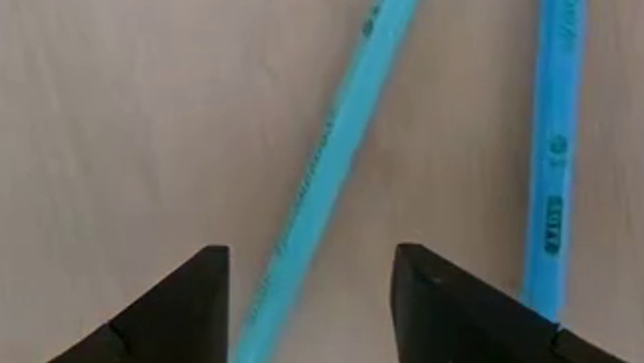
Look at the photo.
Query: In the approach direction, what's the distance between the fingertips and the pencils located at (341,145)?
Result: Looks like 0.023 meters.
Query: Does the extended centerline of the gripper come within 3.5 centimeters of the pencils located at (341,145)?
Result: yes
